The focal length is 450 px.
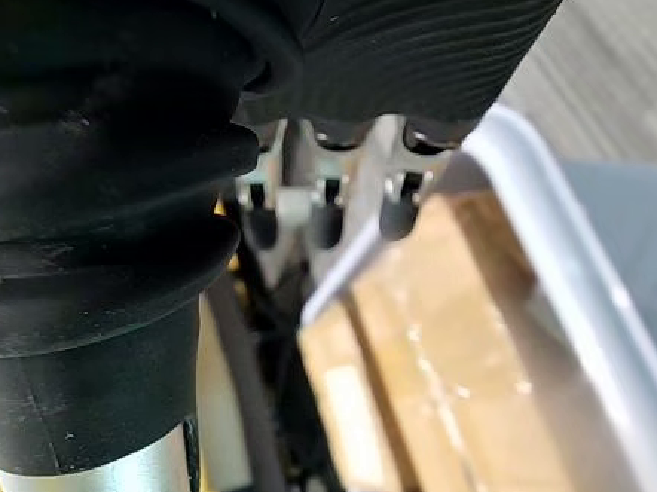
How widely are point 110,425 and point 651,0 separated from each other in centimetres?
92.5

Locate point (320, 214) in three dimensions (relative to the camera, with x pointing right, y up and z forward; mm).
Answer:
(-3, 12, 177)

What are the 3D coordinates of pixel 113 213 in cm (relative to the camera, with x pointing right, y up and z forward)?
(-2.6, 0.4, 5.2)

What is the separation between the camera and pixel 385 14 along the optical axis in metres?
0.065

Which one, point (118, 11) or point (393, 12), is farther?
point (393, 12)

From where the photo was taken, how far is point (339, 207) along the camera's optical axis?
177mm

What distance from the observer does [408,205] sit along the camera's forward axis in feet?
0.533

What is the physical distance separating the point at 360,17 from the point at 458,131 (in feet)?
0.158

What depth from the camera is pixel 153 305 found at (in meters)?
0.058

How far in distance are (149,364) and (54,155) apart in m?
0.035

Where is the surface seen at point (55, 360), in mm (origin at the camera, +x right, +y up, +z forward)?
(-37, -16, 56)

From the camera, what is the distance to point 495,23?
7.0 cm

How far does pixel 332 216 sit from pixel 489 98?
3.66 inches

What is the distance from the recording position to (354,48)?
2.80 inches

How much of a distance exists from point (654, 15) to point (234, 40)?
0.890 m

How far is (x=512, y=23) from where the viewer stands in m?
0.071

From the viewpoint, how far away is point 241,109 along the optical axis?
3.24 inches

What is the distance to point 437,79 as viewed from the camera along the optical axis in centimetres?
8.1
